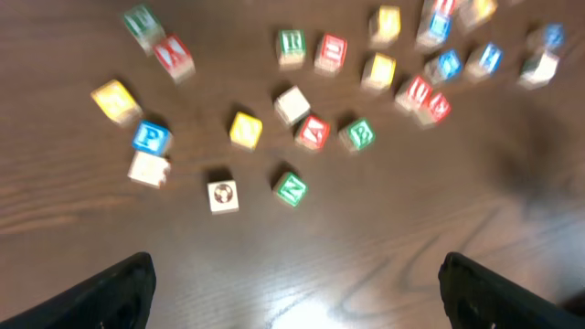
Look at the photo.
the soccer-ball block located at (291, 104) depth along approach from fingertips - 0.275m
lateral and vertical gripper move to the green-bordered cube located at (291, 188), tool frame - 0.004m to the left; 0.105m down
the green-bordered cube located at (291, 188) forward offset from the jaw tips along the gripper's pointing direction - 0.228m
